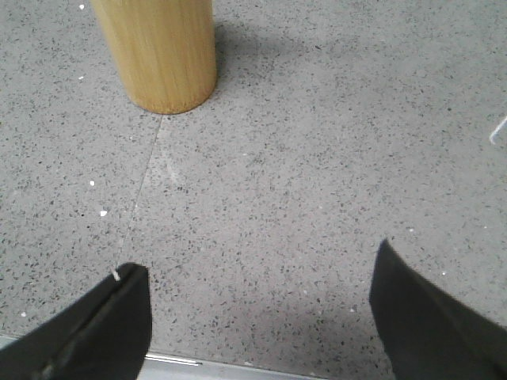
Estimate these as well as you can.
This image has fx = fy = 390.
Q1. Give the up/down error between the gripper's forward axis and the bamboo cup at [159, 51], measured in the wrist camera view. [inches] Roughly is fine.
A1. Up 2 in

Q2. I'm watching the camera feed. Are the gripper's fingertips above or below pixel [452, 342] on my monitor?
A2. Above

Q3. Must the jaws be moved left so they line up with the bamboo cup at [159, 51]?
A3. Yes

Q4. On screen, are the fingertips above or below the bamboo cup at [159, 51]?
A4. Below

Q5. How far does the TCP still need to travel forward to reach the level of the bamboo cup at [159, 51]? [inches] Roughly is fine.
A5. 7 in

